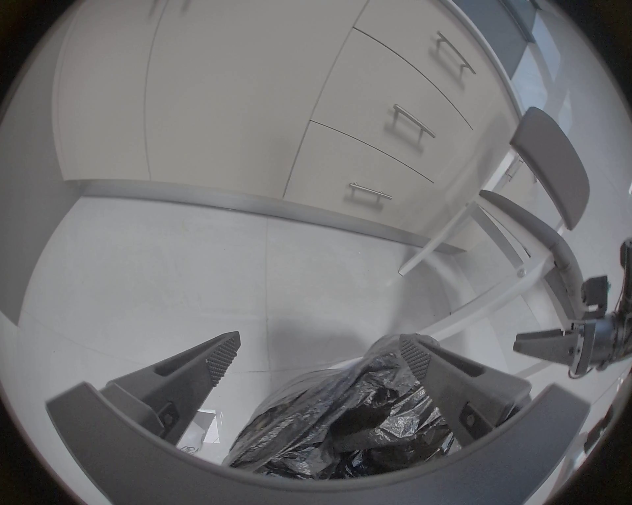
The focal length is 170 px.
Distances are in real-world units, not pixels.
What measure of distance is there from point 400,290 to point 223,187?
2.186ft

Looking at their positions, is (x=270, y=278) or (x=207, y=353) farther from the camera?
(x=270, y=278)

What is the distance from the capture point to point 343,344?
379 millimetres

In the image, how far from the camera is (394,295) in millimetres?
555

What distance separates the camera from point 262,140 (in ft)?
1.091

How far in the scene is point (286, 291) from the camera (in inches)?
16.48

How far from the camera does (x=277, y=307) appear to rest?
0.381 meters

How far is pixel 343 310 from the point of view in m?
0.443

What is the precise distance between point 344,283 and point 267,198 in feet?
1.125

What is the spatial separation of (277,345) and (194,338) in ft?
0.561

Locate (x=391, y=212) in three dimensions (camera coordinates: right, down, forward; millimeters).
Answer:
(273, -145, 575)

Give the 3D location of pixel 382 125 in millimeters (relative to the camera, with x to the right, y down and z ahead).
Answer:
(160, -307, 334)

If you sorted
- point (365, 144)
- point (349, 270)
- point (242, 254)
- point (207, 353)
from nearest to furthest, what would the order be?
point (207, 353) → point (365, 144) → point (242, 254) → point (349, 270)

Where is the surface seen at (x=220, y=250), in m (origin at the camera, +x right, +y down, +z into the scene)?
(-0.252, -0.006, 0.417)

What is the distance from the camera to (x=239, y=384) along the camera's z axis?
25.0 centimetres

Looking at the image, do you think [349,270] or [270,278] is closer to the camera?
[270,278]

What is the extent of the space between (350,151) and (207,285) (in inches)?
18.58

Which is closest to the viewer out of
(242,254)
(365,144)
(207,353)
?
(207,353)

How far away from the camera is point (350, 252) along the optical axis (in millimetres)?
608

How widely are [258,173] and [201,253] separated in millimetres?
251

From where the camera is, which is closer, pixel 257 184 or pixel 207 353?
pixel 207 353

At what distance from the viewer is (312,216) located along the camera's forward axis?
59.8 cm

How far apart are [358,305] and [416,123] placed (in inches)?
20.06
